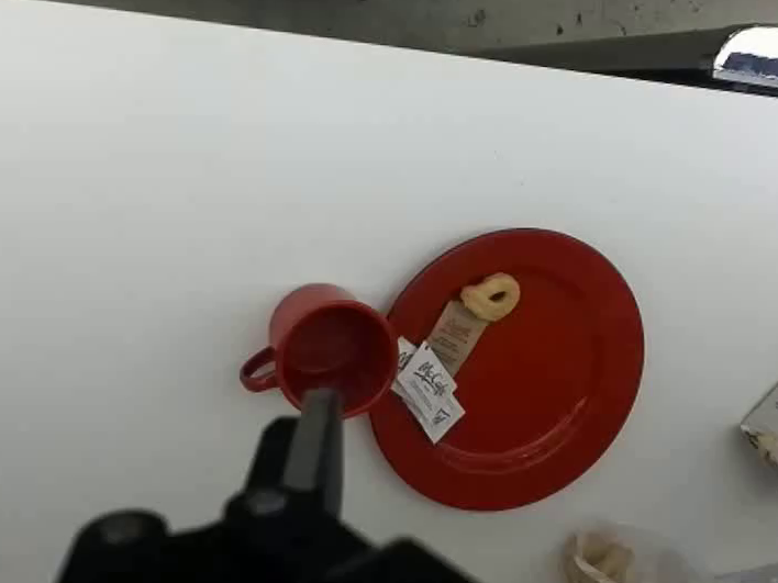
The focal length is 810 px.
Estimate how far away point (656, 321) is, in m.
0.742
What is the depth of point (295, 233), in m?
0.627
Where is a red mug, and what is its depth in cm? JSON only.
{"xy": [335, 351], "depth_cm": 65.8}
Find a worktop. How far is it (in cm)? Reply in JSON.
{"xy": [32, 214], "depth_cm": 57.2}
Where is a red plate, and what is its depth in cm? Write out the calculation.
Pixel: (556, 379)
Opposite edges: (483, 511), (535, 228)
Size in the image = sqrt((535 - 483)^2 + (511 - 228)^2) = 288 px
Actual size: about 25.9 cm
Depth = focal length * actual size / size in the image = 810 * 25.9 / 288 = 72.8 cm
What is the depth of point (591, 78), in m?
0.661
